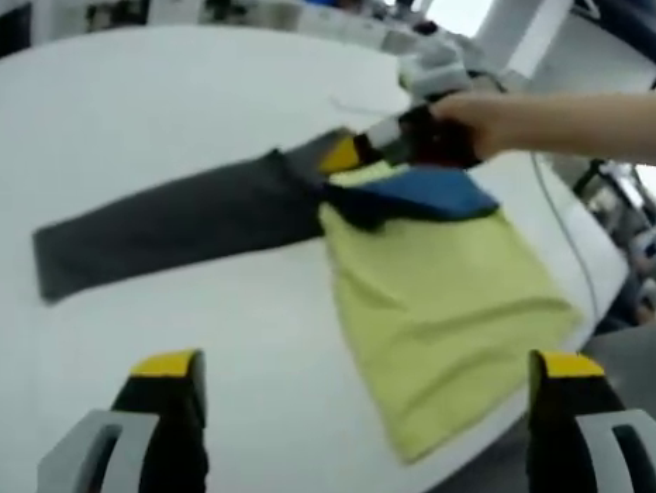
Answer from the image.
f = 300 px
[request] which is nearer, the white table located at (142,110) or the garment located at (445,299)
[reply] garment
[request] distance from the garment located at (445,299) to point (351,182)? Answer in cm. Number only.
[reply] 19.0
[request] Distance of point (351,182) from the lens? Answer in cm. Number only.
[reply] 38.4
[request] Measure point (156,317) to the white table located at (142,110), straight line. Answer in cm. Number only.
[reply] 34.4
[request] Camera-to-point (156,317) range? Answer in cm. Number only.
[reply] 21.0
[request] Which object, point (459,262) or point (393,289), has more distance to the camera?
[reply] point (459,262)
[request] i need the depth for point (118,142)
Answer in cm. Number only.
[reply] 31.3
